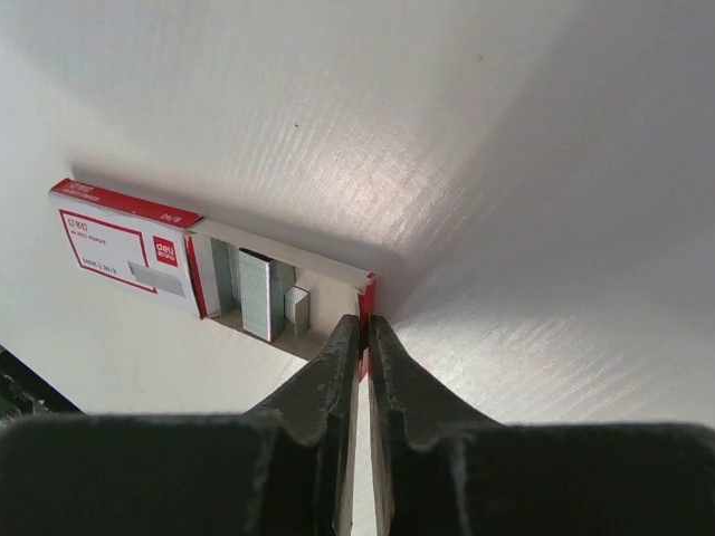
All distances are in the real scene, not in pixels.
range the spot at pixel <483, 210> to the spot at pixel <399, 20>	0.047 meters
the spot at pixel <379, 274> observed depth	0.142 meters
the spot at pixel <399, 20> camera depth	0.102 meters
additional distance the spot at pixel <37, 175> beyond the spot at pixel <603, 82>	0.113 meters
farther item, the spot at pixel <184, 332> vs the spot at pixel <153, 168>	the spot at pixel <184, 332>
